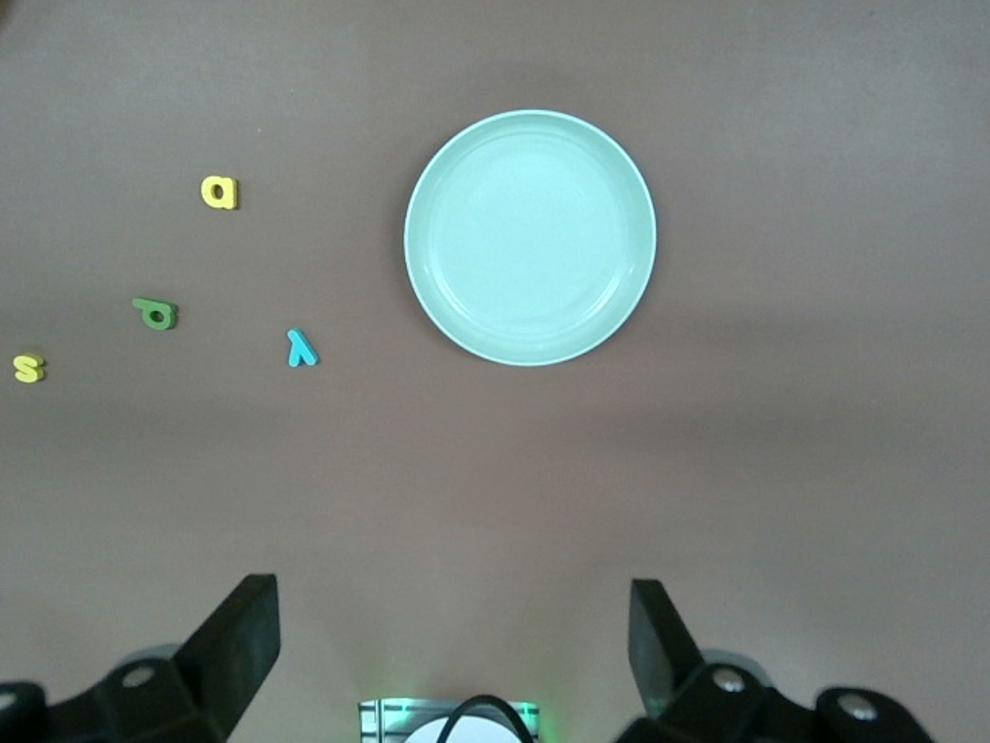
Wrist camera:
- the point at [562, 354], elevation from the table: 2 cm
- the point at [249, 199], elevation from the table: 0 cm
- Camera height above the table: 51 cm
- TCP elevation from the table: 37 cm
